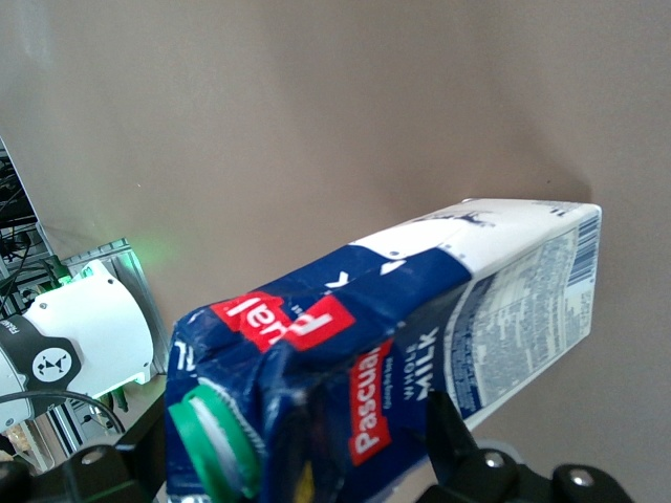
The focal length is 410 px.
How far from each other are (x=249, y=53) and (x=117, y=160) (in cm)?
24.3

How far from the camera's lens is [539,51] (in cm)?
19.9

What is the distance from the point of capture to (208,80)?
334 millimetres

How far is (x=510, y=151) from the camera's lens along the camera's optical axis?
8.69 inches

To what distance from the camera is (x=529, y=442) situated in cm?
27.0

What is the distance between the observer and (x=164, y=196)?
1.397ft

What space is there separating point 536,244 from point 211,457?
140 mm

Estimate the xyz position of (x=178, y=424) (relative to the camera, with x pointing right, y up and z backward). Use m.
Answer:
(-0.041, -0.045, -0.105)

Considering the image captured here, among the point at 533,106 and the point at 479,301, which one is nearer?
the point at 479,301

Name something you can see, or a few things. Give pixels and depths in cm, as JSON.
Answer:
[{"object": "carton", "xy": [419, 314], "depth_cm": 12.8}, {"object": "green cap", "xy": [210, 435], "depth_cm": 10.1}]

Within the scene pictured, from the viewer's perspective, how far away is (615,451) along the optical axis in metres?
0.24

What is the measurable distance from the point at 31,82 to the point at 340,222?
0.48 metres

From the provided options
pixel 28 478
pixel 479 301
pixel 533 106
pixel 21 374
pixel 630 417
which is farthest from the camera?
pixel 21 374

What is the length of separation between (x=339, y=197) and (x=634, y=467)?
0.814 feet

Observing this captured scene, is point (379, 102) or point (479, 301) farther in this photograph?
point (379, 102)

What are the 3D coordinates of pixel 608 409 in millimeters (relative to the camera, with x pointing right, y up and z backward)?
(158, -91, -234)

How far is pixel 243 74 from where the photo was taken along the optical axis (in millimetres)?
311

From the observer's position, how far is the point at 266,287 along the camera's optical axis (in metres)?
0.14
